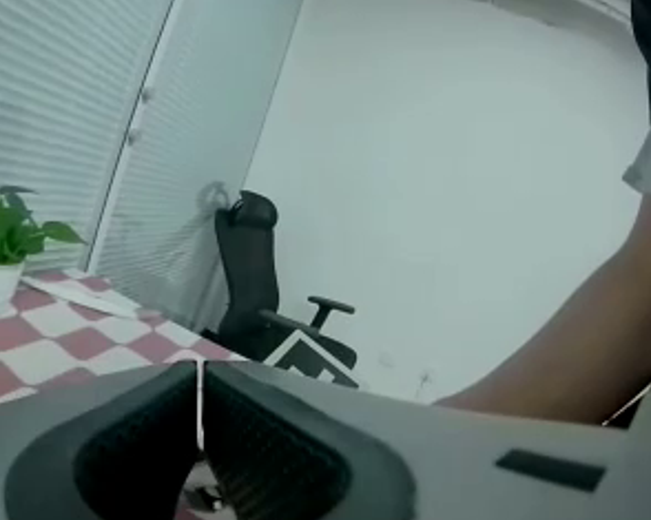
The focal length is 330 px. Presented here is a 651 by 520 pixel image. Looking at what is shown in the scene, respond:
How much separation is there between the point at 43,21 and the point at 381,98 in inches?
68.82

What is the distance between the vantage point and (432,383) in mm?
2061

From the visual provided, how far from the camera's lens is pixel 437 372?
205.2 centimetres

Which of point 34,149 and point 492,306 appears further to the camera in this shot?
point 492,306

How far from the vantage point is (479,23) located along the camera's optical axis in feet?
5.915

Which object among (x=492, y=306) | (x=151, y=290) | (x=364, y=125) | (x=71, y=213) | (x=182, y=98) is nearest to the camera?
(x=71, y=213)

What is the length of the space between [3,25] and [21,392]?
1.680 feet

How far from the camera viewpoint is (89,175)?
0.571 m

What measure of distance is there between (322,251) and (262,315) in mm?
683

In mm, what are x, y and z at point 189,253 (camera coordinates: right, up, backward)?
(-571, 17, -1349)

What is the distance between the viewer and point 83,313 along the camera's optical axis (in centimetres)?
46.6

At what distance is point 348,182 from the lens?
1.839m

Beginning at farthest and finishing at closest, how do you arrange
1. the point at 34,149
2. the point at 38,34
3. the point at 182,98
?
1. the point at 182,98
2. the point at 34,149
3. the point at 38,34

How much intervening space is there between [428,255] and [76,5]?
1908mm

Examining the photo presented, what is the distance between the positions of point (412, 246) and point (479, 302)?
521 mm

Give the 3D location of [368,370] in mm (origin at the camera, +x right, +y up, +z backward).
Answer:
(261, -631, -2009)

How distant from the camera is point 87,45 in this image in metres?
0.414

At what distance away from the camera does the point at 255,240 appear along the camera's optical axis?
1695 millimetres

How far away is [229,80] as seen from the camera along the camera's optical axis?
107.8cm

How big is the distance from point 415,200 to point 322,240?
551 mm

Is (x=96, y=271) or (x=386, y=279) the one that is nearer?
(x=96, y=271)

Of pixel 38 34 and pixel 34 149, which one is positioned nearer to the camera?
pixel 38 34

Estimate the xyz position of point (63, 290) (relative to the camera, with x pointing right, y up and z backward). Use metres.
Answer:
(-0.462, -0.077, -0.483)
